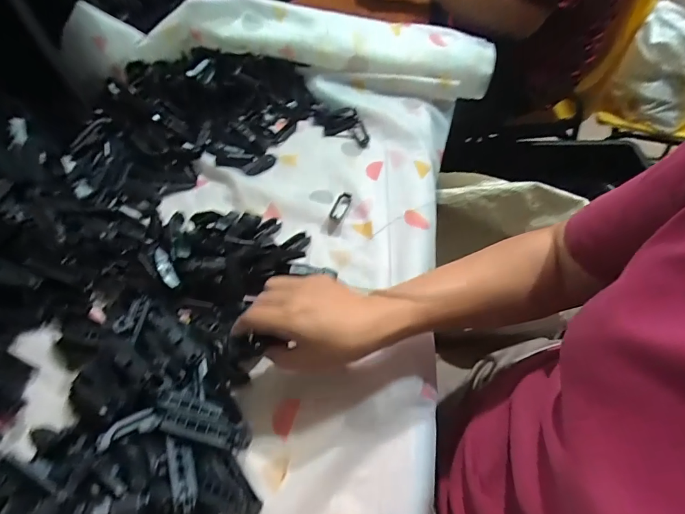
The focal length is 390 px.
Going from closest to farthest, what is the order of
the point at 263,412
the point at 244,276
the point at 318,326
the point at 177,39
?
the point at 318,326
the point at 263,412
the point at 244,276
the point at 177,39

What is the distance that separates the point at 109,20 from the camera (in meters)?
0.578

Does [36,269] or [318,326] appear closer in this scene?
[318,326]

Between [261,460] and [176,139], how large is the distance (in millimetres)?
454

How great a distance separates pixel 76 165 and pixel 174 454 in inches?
17.06

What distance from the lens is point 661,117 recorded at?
3.027 feet

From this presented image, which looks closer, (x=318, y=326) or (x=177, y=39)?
(x=318, y=326)

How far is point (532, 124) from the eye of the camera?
950mm

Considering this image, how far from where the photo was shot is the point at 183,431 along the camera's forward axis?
0.330 metres

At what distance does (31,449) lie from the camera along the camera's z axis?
35.7 centimetres

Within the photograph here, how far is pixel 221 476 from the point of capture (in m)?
0.327

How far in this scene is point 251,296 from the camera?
1.414 ft

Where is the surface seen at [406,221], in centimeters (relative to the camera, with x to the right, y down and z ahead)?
(7.9, -4.4, 48.4)

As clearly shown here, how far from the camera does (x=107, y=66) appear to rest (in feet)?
1.987

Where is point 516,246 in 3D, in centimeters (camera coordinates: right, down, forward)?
(16.2, -0.9, 36.6)

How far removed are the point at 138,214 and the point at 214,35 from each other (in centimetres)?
33.0

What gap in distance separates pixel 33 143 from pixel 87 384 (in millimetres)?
356

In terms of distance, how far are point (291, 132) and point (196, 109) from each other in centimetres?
15.9

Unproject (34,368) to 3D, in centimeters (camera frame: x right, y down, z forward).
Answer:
(-31.5, 11.4, 40.1)

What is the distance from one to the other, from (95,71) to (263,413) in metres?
0.567

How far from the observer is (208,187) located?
0.536 metres

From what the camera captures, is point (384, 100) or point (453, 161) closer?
point (384, 100)

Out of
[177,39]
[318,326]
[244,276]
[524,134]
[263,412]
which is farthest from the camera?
[524,134]
